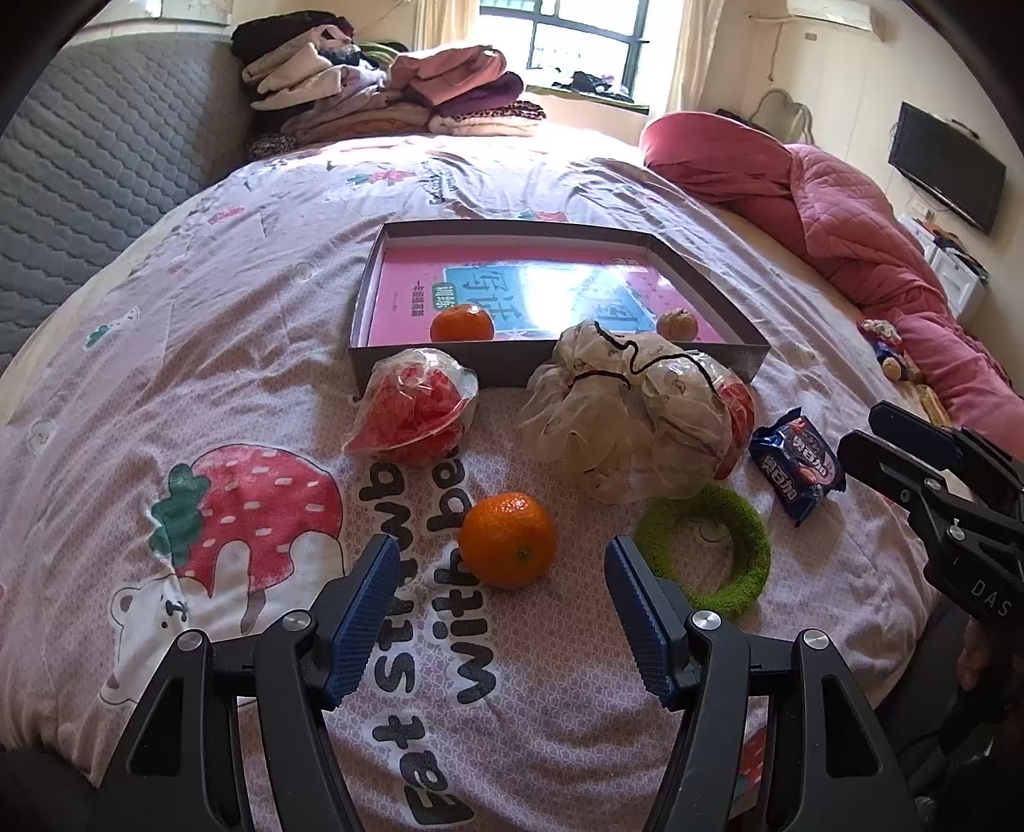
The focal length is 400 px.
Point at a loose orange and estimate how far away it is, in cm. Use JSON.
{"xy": [507, 539], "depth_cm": 15.2}
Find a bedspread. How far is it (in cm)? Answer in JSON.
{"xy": [192, 320], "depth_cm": 25.8}
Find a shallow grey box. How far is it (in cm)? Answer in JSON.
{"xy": [640, 280], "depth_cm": 36.1}
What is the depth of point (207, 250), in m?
0.35
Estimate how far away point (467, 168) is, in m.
0.58
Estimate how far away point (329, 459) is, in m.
0.19
